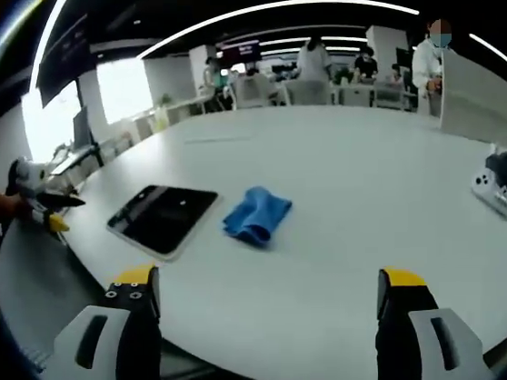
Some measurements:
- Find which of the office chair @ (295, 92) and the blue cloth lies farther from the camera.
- The office chair.
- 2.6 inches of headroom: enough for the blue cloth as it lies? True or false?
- True.
